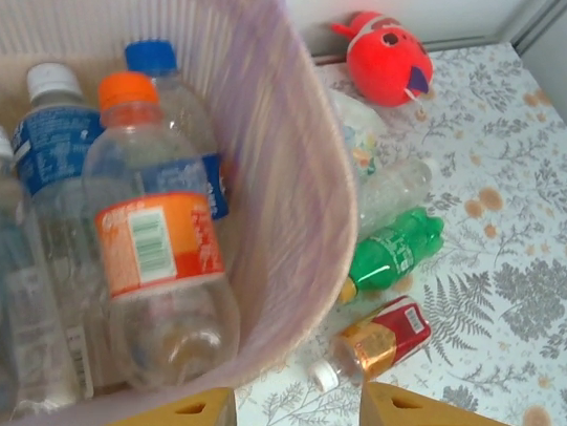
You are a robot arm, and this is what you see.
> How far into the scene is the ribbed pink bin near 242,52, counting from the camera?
21.7 centimeters
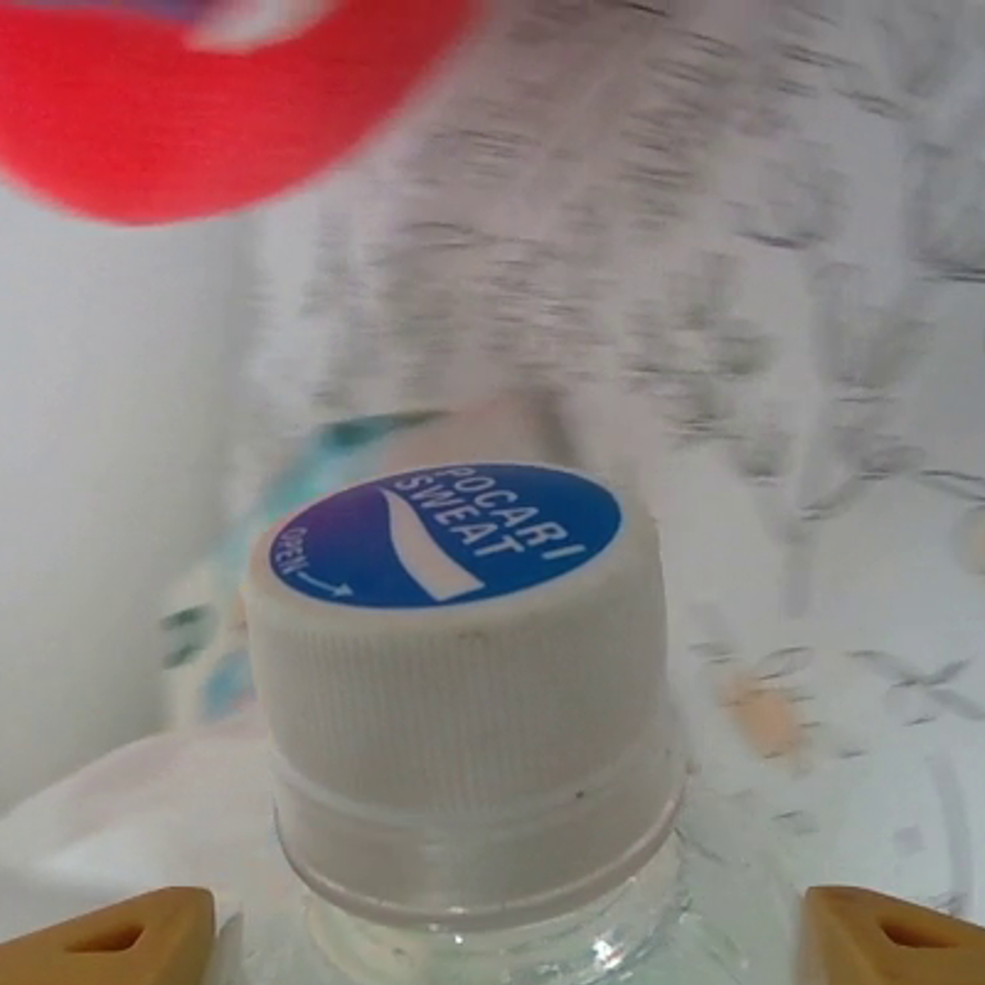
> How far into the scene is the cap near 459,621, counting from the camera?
7.4 centimeters
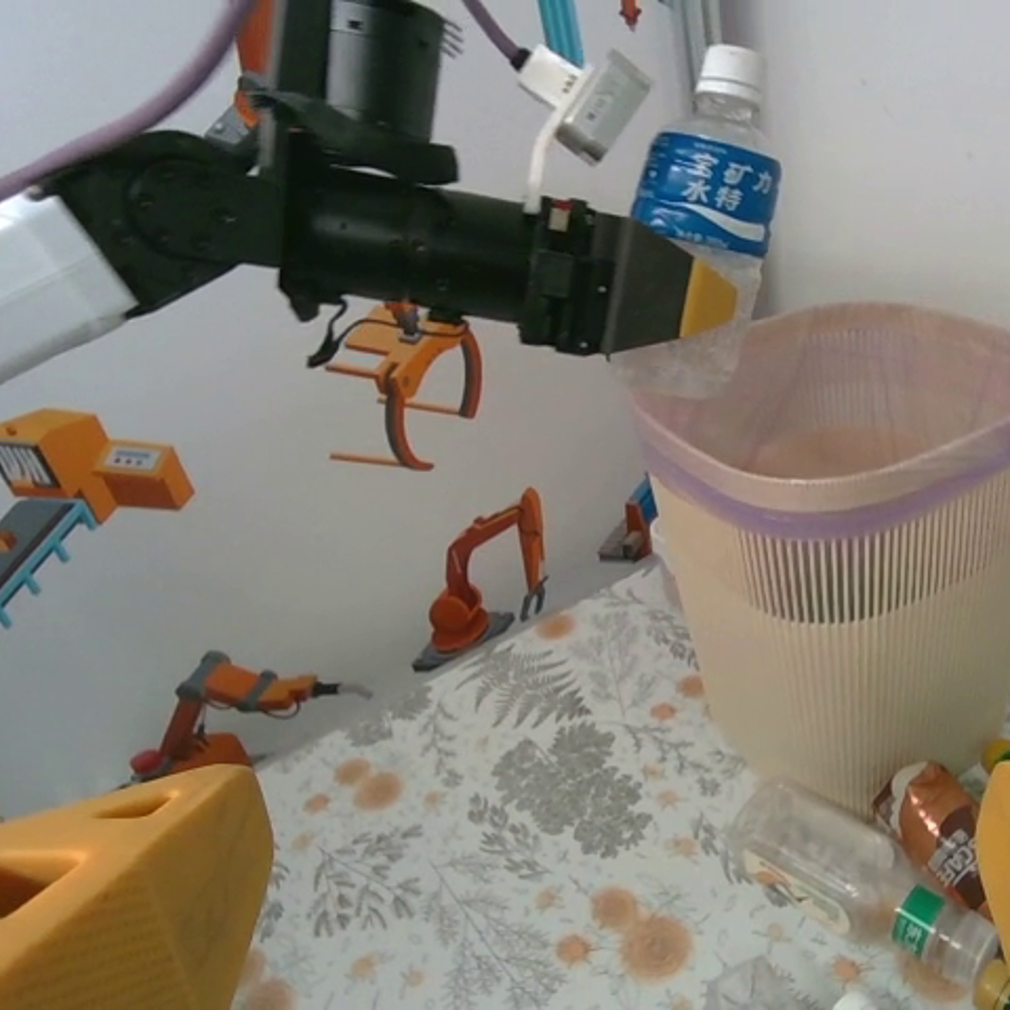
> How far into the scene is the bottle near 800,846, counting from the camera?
55.5 centimeters
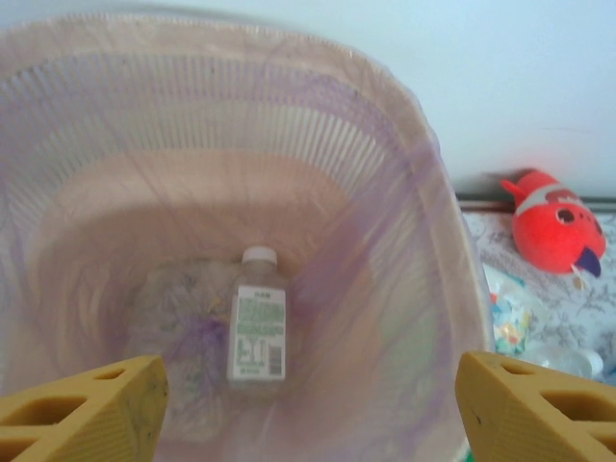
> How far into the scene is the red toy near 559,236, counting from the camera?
46.8 centimeters
